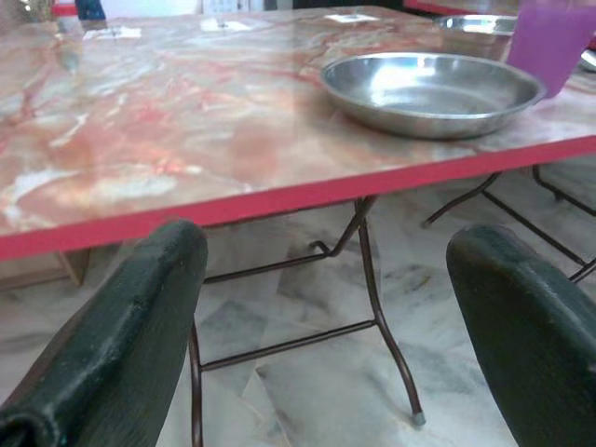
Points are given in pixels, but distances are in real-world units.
distance from the spot at pixel (430, 323) to the spot at pixel (374, 72) is roughly 0.826 metres
Straight-line distance, the spot at pixel (343, 389) to the spot at pixel (74, 222): 0.814 metres.
Of the spot at pixel (74, 222) and the spot at pixel (185, 293), the one with the larger depth is the spot at pixel (74, 222).
Relative to the camera, the spot at pixel (430, 323) sits at a depth of 1.043 metres.
